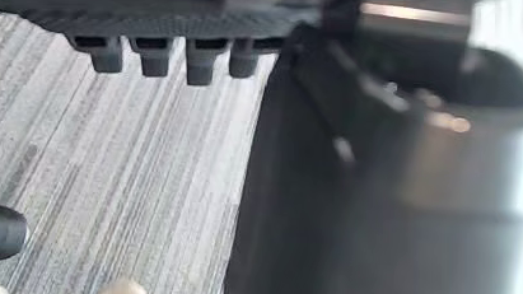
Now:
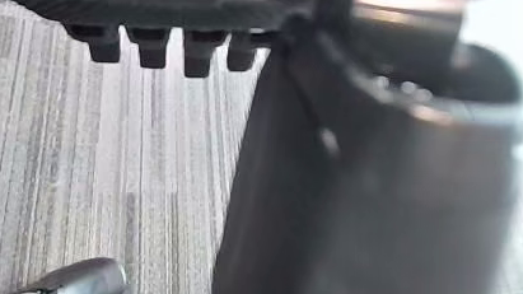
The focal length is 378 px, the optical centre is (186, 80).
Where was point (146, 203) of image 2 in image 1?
[45, 162]
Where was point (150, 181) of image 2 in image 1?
[60, 143]
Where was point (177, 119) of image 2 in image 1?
[115, 97]
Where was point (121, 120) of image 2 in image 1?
[59, 74]
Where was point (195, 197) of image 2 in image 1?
[97, 178]
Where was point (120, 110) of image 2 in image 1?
[63, 64]
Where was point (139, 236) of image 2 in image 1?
[22, 190]
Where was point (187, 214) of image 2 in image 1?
[81, 191]
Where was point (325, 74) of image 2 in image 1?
on the gripper
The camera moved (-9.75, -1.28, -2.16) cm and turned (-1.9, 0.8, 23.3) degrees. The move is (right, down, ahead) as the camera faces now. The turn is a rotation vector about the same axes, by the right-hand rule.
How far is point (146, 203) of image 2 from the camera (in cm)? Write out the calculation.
Same point in image 1: (45, 162)
Lens distortion: small
Corrected for the turn = (45, 162) rotated by (1.9, -0.8, -23.3) degrees = (82, 199)
Shift in x = 82 − 146 = -64 px
Pixels from centre = 82 − 186 = -104 px
Depth = (focal length × move right − pixels from centre × move ahead) ÷ shift = (378 × (-9.75) − (-104) × (-2.16)) ÷ (-64) = (-3685.5 − 224.64) ÷ (-64) = -3910.14 ÷ (-64) = 61.1 cm
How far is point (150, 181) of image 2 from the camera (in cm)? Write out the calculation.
Same point in image 1: (60, 143)
Lens distortion: small
Corrected for the turn = (60, 143) rotated by (1.9, -0.8, -23.3) degrees = (88, 176)
Shift in x = 88 − 150 = -62 px
Pixels from centre = 88 − 186 = -98 px
Depth = (focal length × move right − pixels from centre × move ahead) ÷ shift = (378 × (-9.75) − (-98) × (-2.16)) ÷ (-62) = (-3685.5 − 211.68) ÷ (-62) = -3897.18 ÷ (-62) = 62.9 cm
